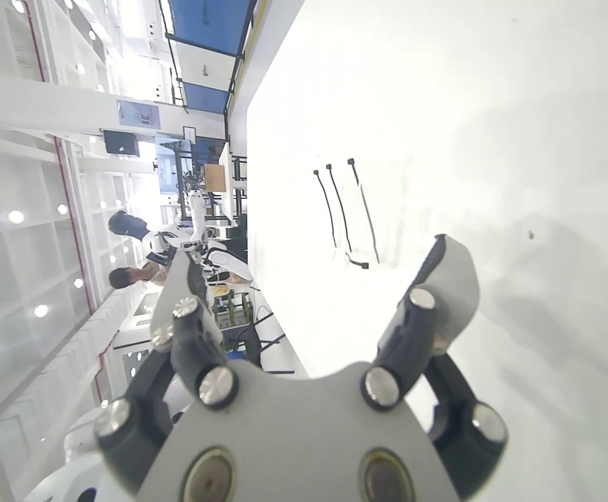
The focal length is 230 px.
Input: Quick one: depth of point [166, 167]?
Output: Approximately 436.4 cm.
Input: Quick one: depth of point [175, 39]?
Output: Approximately 286.0 cm.
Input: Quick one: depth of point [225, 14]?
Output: Approximately 256.6 cm.
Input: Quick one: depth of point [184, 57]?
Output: Approximately 321.0 cm.
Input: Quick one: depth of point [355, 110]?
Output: Approximately 22.9 cm.
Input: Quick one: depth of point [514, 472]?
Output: Approximately 12.3 cm.
